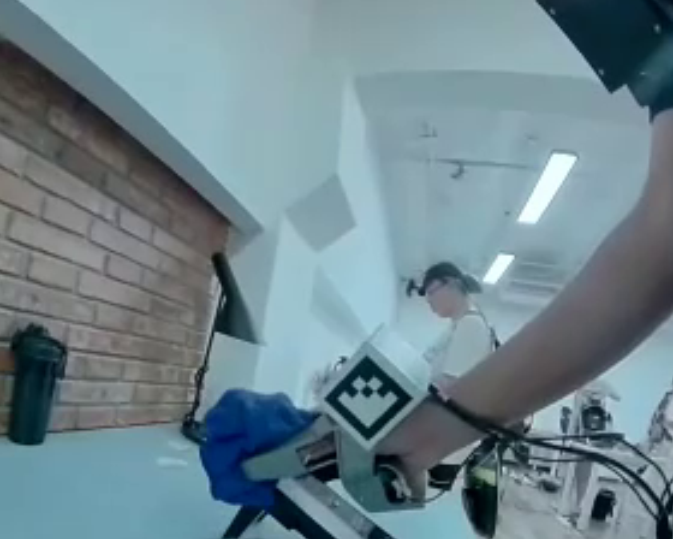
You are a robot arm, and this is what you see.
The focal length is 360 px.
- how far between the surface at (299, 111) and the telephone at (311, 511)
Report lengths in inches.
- The surface at (299, 111) and the telephone at (311, 511) are 52.8 inches apart.
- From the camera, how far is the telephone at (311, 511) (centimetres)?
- The range from the camera to the telephone at (311, 511) is 34.7 centimetres.
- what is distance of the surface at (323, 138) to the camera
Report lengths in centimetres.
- The surface at (323, 138) lies at roughly 131.4 centimetres from the camera.
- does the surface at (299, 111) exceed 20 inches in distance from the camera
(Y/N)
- Y
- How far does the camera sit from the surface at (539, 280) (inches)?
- From the lens, the surface at (539, 280) is about 219.7 inches away.
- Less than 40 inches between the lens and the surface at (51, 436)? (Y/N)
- Y
